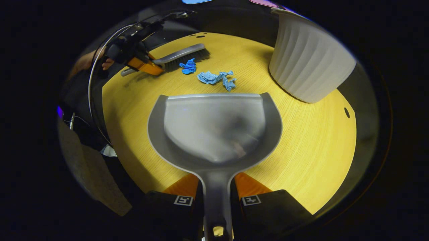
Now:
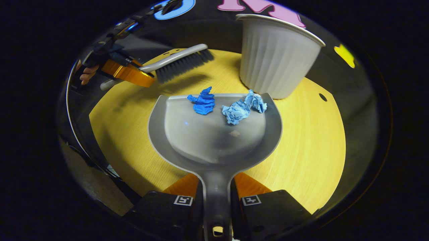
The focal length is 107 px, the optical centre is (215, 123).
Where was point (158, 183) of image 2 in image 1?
[153, 168]
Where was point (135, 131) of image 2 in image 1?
[142, 109]
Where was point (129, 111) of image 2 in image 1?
[141, 88]
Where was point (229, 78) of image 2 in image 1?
[256, 68]
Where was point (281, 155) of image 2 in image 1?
[294, 167]
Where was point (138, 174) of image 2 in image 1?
[134, 155]
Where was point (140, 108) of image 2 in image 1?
[153, 86]
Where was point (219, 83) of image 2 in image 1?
[245, 71]
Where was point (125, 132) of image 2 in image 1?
[132, 108]
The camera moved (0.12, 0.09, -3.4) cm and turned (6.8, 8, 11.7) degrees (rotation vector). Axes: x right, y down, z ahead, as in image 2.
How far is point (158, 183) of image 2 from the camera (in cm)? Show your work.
In image 1: (153, 168)
Lens distortion: too large to triangulate
Estimated depth ≈ 16.7 cm
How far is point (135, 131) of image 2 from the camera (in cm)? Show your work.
In image 1: (142, 109)
Lens distortion: too large to triangulate
Estimated depth ≈ 23.2 cm
